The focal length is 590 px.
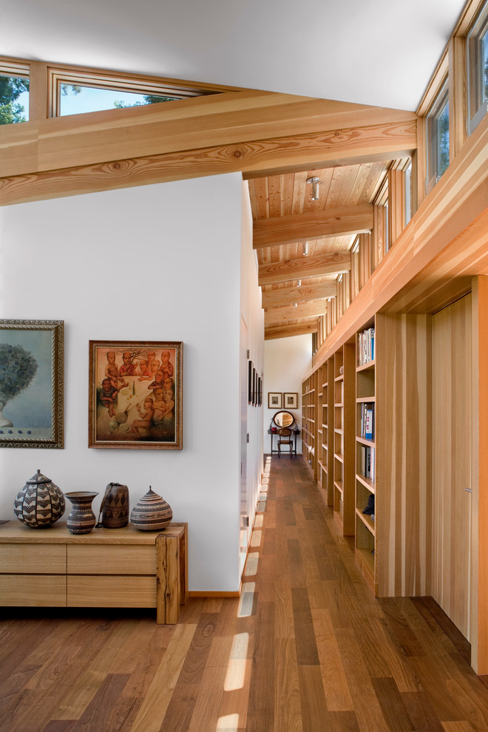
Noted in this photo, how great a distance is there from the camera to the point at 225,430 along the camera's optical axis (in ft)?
14.3

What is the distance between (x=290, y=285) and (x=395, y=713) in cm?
881

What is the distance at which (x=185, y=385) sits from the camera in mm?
4371

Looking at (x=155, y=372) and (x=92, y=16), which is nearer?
(x=92, y=16)

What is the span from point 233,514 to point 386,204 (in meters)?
3.94

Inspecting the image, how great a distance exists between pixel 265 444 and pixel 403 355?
14.2 meters

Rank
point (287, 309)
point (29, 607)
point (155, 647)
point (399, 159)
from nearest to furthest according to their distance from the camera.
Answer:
point (155, 647)
point (29, 607)
point (399, 159)
point (287, 309)

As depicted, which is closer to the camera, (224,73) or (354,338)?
(224,73)

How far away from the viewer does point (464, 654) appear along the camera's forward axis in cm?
331

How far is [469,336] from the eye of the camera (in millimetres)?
3592

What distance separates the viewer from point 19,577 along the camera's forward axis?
3873 mm

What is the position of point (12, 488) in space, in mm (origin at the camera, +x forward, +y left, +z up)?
(4375, 1726, -911)

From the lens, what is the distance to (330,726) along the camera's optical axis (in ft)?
8.48

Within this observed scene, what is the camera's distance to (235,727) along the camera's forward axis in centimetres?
255

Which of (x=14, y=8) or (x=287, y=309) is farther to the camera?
(x=287, y=309)

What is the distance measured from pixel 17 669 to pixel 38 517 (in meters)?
1.09

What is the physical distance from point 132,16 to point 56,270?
1.81 metres

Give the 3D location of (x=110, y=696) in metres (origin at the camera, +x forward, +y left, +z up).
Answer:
(2.82, 0.64, -1.59)

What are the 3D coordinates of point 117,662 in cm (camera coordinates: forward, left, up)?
(321, 69, -162)

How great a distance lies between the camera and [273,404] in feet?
59.3

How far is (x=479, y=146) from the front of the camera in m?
2.96

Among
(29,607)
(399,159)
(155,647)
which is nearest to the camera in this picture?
(155,647)

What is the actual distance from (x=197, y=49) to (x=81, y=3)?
2.48 ft
